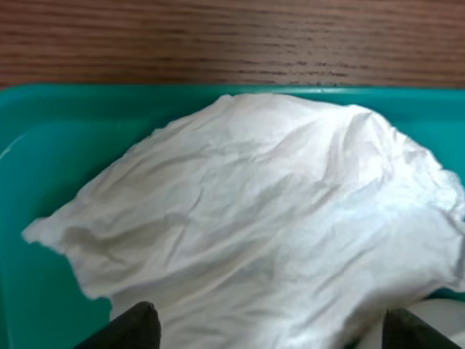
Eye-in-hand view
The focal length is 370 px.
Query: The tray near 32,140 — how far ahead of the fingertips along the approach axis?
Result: Around 7.4 cm forward.
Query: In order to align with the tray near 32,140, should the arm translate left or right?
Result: Left, I think.
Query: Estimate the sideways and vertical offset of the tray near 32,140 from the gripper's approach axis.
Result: You'd move 9.9 cm left and 2.5 cm up.
